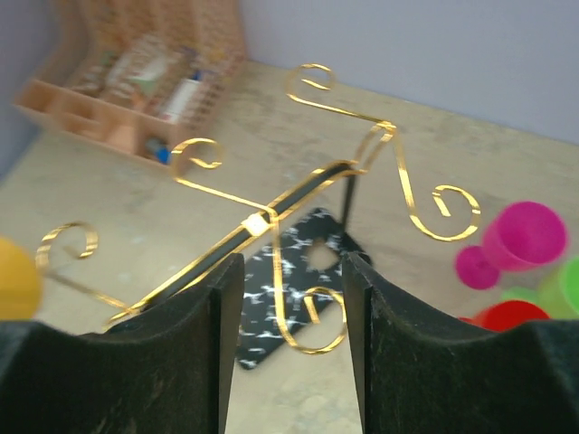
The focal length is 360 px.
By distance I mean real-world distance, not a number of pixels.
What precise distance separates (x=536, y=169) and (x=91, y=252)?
81.2 centimetres

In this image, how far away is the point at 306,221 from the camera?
1.988ft

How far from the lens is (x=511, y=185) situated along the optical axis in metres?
0.630

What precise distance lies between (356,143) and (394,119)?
0.307 ft

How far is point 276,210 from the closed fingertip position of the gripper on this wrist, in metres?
0.182

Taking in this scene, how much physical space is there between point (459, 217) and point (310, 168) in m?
0.277

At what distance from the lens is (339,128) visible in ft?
2.289

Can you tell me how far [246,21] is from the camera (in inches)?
27.46

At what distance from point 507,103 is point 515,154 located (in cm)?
9.4

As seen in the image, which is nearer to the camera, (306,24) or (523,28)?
(523,28)

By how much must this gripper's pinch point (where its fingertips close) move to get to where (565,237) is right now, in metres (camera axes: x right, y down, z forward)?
(0.325, 0.003, 0.271)

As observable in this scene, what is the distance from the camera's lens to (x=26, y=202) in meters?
0.678

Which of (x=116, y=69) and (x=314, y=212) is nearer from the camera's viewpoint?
(x=314, y=212)

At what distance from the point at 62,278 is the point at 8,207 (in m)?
0.215

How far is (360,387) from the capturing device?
0.112 meters

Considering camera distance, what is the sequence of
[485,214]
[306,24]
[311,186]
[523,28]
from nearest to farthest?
[311,186] → [523,28] → [485,214] → [306,24]

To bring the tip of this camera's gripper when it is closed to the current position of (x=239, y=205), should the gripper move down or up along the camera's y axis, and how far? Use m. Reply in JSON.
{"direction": "up", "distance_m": 0.045}

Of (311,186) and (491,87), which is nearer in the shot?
(311,186)

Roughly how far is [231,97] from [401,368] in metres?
0.752

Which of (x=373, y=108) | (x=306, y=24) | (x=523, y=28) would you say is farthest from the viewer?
(x=373, y=108)

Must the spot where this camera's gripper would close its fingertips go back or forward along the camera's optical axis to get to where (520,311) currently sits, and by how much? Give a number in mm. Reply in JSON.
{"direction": "forward", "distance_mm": 248}

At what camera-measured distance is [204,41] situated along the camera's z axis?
0.615 m

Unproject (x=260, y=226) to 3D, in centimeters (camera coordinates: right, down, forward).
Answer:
(-3.2, 0.4, 32.4)

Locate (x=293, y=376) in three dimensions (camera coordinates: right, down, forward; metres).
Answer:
(-0.003, 0.234, 0.534)

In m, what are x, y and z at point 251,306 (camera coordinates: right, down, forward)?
(-0.070, 0.134, 0.558)

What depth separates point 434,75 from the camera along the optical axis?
25.37 inches

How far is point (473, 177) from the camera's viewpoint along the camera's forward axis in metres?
0.640
